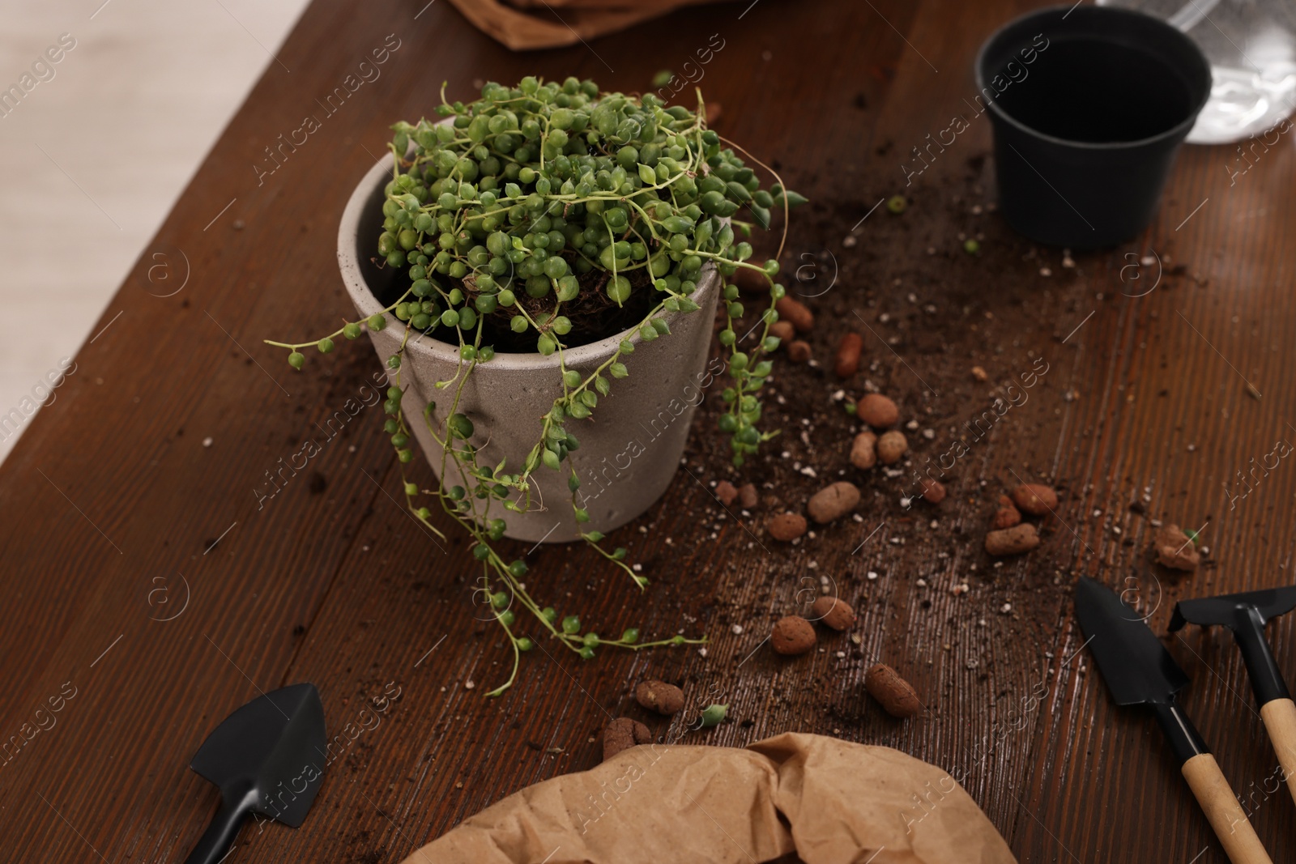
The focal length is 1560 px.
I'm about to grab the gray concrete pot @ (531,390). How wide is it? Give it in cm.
13.1 cm
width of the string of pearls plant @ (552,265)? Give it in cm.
13.1 cm
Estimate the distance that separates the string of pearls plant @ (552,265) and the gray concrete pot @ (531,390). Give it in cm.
4.5 cm
